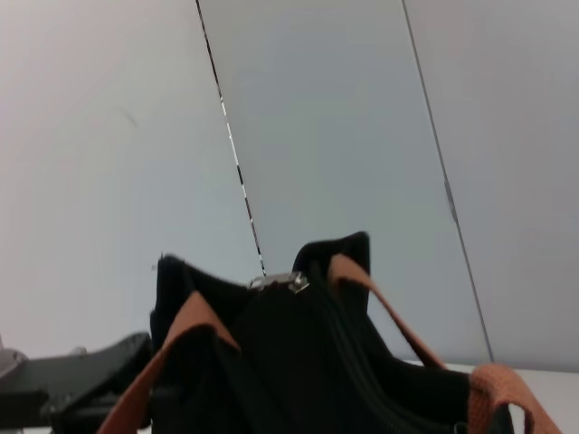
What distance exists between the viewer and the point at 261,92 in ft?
2.33

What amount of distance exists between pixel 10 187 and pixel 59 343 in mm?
190

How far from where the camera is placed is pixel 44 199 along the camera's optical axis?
2.139 feet

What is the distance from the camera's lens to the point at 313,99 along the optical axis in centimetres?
64.3

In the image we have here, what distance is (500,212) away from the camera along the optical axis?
0.51m

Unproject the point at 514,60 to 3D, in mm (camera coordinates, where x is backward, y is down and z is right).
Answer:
(-455, -130, 180)

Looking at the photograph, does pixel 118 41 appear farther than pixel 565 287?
Yes

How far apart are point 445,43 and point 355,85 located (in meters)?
0.12

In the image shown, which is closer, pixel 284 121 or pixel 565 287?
pixel 565 287

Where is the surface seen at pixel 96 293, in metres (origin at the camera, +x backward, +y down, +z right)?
(-0.679, 0.093, -0.245)

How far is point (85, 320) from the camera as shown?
2.197 feet

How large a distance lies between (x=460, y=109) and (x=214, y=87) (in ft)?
1.29

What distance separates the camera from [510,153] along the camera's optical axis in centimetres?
48.2

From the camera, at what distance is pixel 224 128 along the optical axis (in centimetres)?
79.0

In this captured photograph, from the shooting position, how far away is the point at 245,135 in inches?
30.14

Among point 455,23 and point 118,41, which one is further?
point 118,41

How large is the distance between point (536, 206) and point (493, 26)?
15.7cm

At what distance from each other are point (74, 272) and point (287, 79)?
0.35 meters

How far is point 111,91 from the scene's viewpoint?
0.70 m

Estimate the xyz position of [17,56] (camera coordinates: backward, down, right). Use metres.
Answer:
(-0.645, -0.189, -0.324)

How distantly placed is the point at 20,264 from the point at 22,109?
0.590 feet
